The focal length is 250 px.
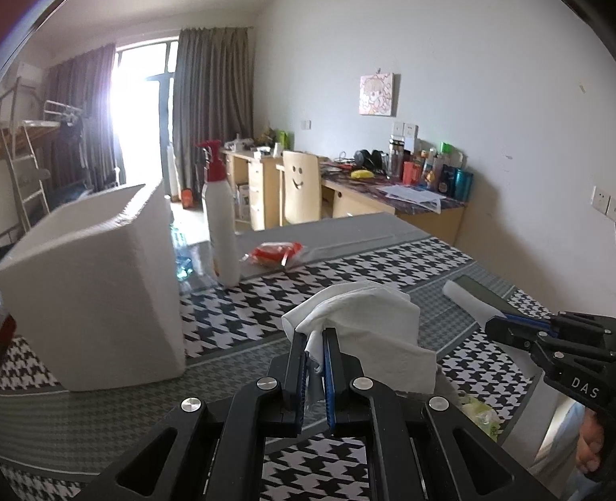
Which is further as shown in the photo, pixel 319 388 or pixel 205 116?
pixel 205 116

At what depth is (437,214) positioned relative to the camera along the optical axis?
0.83 m

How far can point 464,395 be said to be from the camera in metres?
0.18

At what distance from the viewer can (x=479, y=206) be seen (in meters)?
0.96

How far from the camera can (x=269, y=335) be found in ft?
0.86

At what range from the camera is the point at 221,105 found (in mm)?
3007

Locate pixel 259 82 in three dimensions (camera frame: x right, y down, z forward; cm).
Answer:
(-69.9, -240.6, 286.0)

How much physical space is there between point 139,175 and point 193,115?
117.9cm

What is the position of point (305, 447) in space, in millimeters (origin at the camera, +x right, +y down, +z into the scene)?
(-3, 155, 150)

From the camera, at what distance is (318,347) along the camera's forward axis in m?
0.10

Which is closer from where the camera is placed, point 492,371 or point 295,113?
point 492,371

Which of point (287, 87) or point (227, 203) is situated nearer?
point (227, 203)

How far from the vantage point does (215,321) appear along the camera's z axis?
0.28 meters

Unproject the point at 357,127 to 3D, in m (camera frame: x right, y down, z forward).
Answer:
(0.341, -0.880, 1.567)

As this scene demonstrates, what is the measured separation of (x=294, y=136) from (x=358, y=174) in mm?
1546

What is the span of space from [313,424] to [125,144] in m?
3.99

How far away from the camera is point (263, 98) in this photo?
9.347 ft

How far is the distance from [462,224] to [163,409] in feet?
4.31

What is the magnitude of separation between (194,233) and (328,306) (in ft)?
8.19

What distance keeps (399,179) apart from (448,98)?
0.54 metres

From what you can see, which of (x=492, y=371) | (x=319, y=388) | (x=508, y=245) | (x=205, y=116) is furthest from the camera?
(x=205, y=116)

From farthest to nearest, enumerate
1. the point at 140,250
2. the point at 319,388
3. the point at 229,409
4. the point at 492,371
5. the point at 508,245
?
the point at 508,245 > the point at 492,371 > the point at 140,250 > the point at 319,388 > the point at 229,409

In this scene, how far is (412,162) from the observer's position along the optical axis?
1.15 meters
